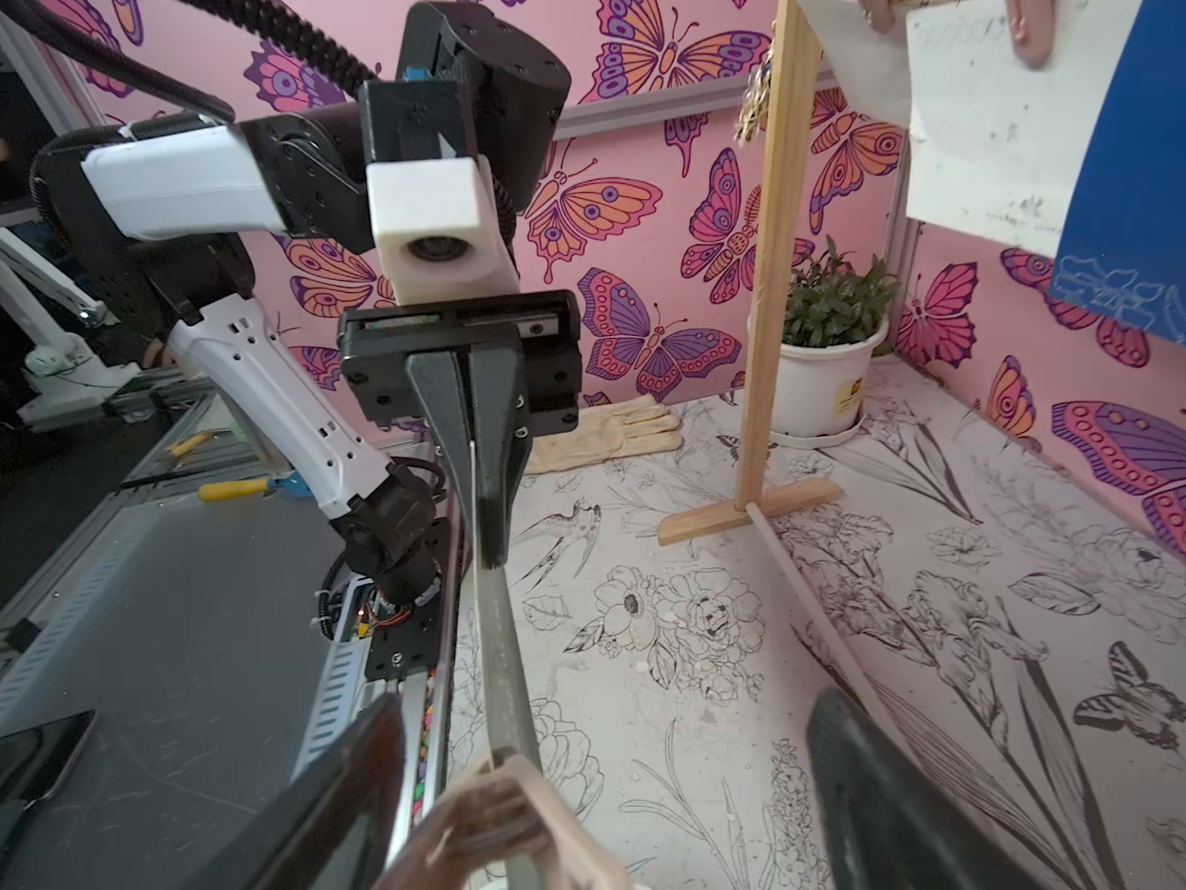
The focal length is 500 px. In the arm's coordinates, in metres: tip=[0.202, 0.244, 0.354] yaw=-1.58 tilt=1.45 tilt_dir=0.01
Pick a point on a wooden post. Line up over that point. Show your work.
Wooden post: pixel (798, 47)
Where the gripper would land: below the picture
Error right in the picture ≈ 0.134 m
Error up in the picture ≈ 0.347 m
Picture right, in the arm's axes = (cos(yaw), sin(yaw)) = (cos(-1.58), sin(-1.58)) = (-0.009, -1.000)
Picture up, in the arm's axes = (-sin(yaw), cos(yaw)) = (1.000, -0.009)
Move = error right × picture right + error up × picture up = 0.134 × (-0.009, -1.000) + 0.347 × (1.000, -0.009) = (0.346, -0.137) m
New position = tip + move = (0.202, 0.244) + (0.346, -0.137) = (0.548, 0.107) m
Distance to move = √(0.346² + (-0.137)²) = 0.372 m
Already lined up (within 0.02 m)? 0.372 ≥ 0.02, so no
